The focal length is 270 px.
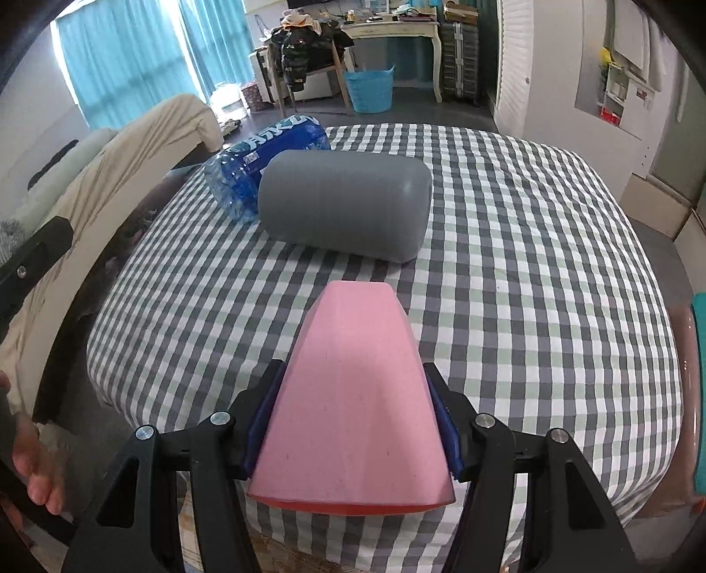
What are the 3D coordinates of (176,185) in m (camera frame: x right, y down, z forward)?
(-1.188, -0.750, 1.440)

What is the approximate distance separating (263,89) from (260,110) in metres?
0.243

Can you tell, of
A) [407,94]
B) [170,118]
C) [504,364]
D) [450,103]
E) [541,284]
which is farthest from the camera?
[407,94]

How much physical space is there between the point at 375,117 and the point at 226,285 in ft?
5.989

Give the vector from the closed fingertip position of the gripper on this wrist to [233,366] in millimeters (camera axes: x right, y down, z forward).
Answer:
(-78, 9, 31)

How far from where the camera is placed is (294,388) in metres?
0.082

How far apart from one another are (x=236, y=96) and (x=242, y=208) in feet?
9.374

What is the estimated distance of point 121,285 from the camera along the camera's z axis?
0.228 m

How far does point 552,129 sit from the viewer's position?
708 mm

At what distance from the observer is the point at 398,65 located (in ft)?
5.739

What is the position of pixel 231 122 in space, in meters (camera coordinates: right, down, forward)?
(-1.079, -1.546, 1.873)

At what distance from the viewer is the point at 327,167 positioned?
0.150 metres

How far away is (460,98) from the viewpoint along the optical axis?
160.0 centimetres

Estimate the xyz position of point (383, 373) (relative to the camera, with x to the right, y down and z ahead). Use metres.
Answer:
(0.010, 0.024, 0.083)

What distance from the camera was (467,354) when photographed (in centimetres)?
14.4

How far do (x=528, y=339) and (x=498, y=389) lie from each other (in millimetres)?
39

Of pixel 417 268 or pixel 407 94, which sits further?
pixel 407 94

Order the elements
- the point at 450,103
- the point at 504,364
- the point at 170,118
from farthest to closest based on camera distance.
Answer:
the point at 450,103, the point at 170,118, the point at 504,364

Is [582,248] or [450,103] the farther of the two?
[450,103]

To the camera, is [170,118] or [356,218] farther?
[170,118]

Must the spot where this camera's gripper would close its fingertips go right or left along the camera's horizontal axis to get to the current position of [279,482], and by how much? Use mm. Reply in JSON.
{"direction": "left", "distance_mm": 20}

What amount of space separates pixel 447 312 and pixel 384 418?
0.105 m

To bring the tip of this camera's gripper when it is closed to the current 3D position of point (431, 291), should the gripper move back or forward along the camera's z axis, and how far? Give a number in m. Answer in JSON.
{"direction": "forward", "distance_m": 0.041}

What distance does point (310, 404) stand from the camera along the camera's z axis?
7.5cm

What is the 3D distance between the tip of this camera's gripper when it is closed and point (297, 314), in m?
0.064

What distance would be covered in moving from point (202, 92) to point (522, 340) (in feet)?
12.996

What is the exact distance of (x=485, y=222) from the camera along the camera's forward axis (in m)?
0.198
